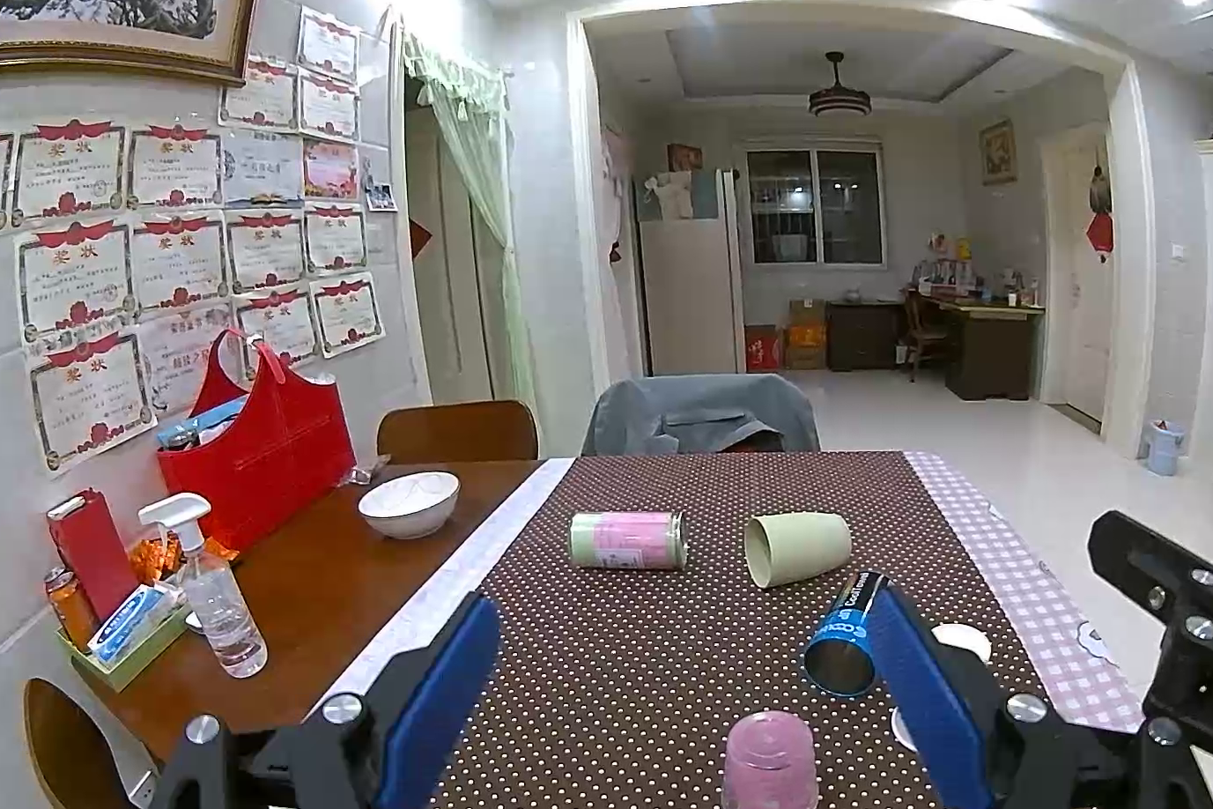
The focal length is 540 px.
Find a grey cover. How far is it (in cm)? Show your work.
Location: (658, 413)
Endpoints: (592, 416), (812, 411)
Size in the image = sqrt((812 - 592)^2 + (416 - 411)^2) = 220 px
Physical size ≈ 49.3 cm
Depth = focal length * physical size / size in the image = 540 * 49.3 / 220 = 121.0 cm
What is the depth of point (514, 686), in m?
0.451
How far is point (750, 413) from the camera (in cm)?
118.8
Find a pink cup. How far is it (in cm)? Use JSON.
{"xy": [771, 763], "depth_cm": 28.8}
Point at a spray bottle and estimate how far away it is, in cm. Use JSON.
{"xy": [223, 592], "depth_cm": 41.2}
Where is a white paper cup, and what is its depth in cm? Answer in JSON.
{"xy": [786, 548], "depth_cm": 55.0}
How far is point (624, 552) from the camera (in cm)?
60.9
